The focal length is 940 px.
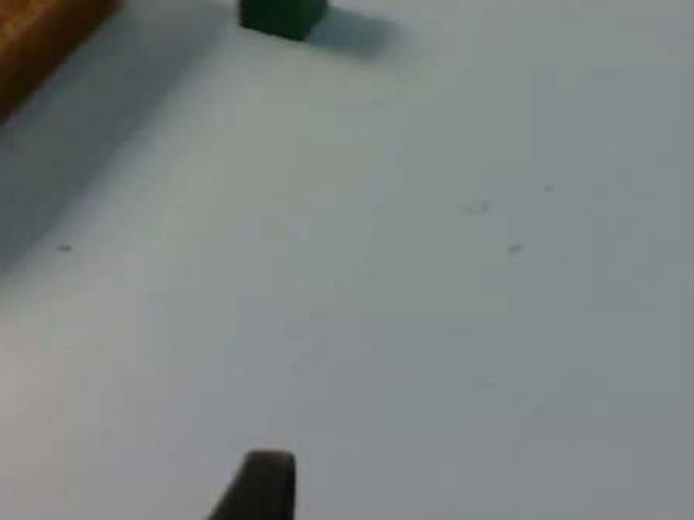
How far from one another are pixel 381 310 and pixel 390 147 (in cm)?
13.1

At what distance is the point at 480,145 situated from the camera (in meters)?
0.590

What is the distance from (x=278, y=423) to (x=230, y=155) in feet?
0.646

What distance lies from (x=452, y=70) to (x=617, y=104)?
0.362 feet

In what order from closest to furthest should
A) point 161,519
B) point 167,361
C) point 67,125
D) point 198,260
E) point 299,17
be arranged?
point 161,519 < point 167,361 < point 198,260 < point 67,125 < point 299,17

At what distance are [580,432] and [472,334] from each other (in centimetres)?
7.4

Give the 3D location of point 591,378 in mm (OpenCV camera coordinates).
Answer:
(122, 60, 473)

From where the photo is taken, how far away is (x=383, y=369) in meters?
0.474

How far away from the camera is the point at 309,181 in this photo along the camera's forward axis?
0.565 m

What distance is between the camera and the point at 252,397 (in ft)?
1.510

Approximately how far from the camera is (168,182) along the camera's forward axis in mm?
562

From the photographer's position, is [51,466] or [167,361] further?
[167,361]

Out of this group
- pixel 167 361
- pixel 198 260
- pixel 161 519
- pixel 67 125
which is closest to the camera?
pixel 161 519

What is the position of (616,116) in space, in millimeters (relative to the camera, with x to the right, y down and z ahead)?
(173, -92, 612)

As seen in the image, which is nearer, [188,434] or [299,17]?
[188,434]

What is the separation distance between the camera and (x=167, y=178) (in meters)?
0.565

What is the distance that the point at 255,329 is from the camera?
0.489m

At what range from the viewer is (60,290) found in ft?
1.653

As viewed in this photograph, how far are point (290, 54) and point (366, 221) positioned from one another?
16.8 cm

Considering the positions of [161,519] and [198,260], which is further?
[198,260]

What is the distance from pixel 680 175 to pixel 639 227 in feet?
0.185

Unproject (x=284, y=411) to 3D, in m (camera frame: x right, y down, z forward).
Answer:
(-0.030, 0.074, 0.455)

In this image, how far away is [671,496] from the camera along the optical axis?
431 mm
